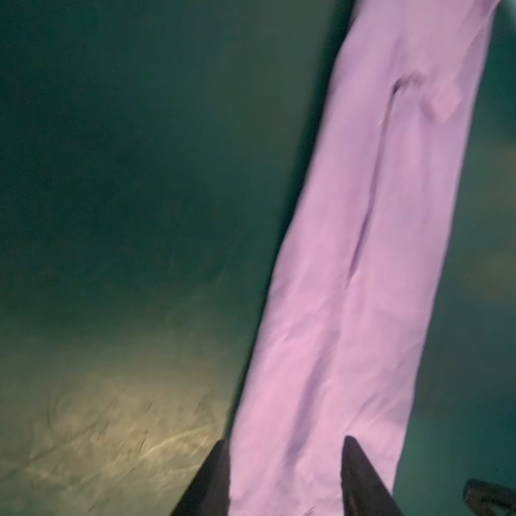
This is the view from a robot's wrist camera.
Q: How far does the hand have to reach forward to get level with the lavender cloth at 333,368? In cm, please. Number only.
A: 13.4
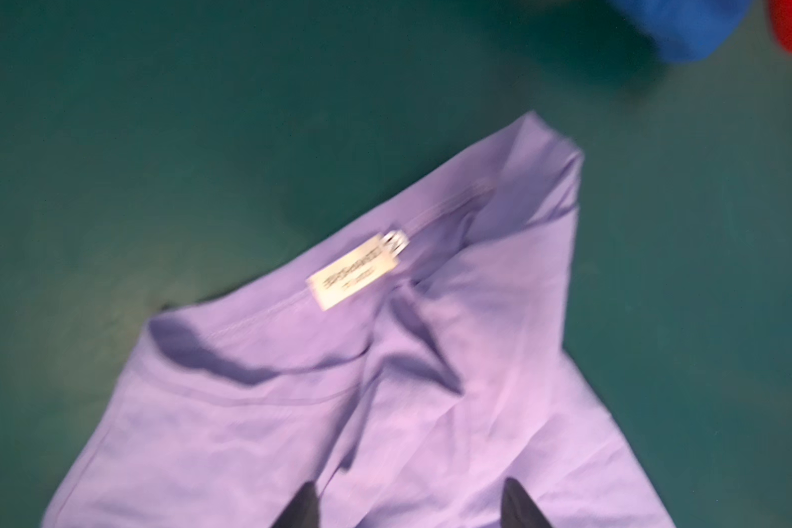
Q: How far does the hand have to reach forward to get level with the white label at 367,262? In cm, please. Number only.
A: 8.9
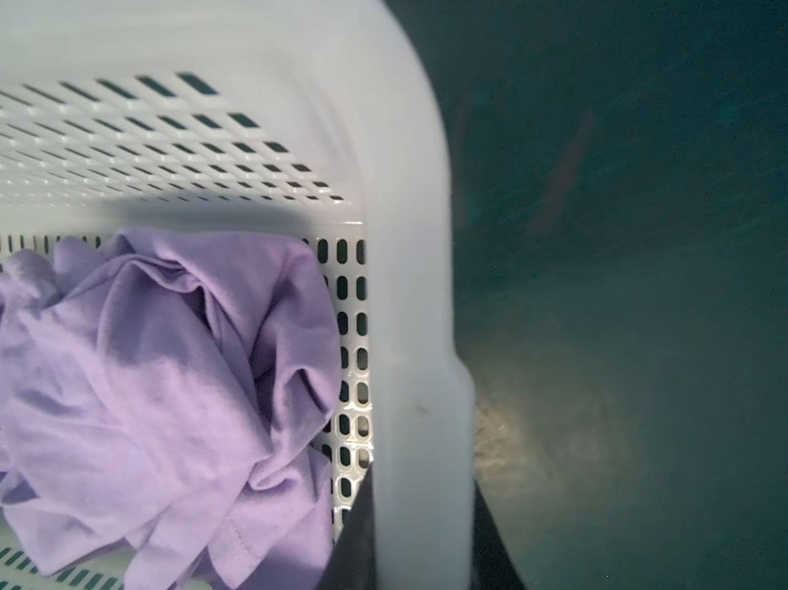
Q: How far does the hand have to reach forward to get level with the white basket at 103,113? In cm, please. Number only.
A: 3.1
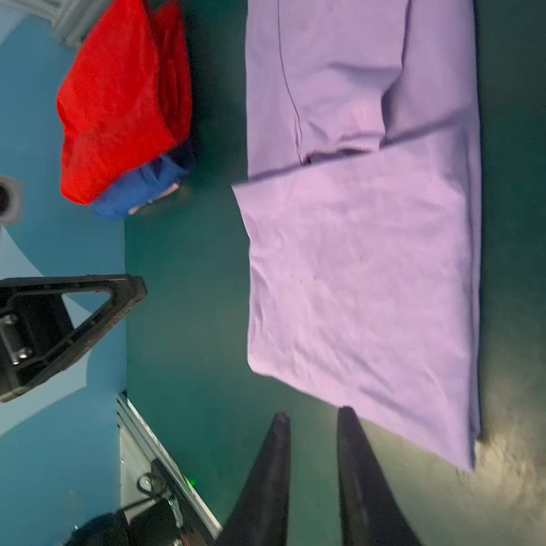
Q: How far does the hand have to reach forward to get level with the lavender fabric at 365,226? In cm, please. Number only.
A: 14.3
